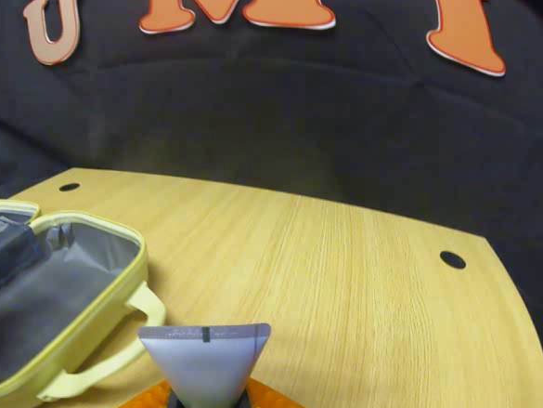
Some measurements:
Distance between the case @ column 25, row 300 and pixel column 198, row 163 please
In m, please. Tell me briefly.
0.467 m
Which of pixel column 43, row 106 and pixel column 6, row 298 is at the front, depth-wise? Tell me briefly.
Pixel column 6, row 298 is nearer the lens.
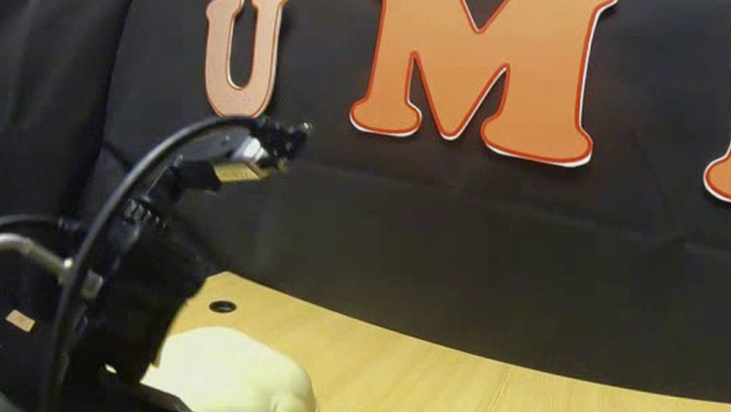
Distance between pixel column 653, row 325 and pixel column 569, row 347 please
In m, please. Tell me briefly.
0.134 m
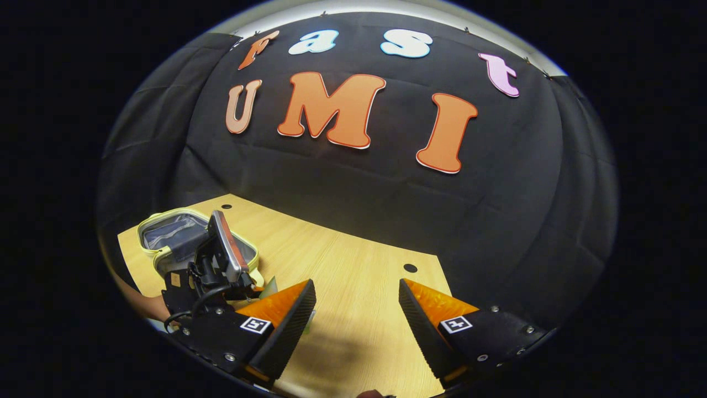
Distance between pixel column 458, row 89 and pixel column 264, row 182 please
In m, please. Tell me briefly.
0.869 m
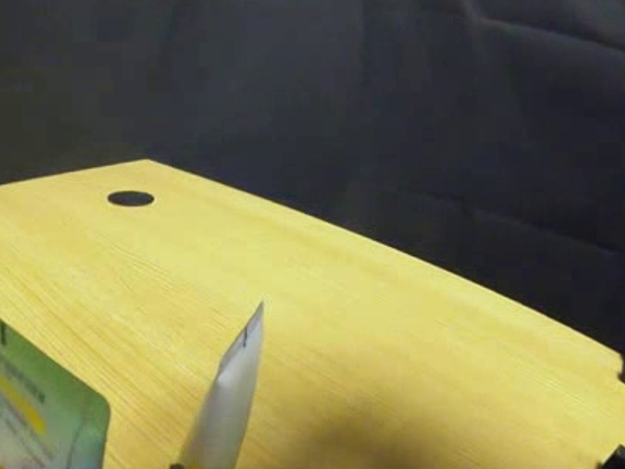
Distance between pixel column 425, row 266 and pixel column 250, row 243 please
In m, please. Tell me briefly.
0.186 m
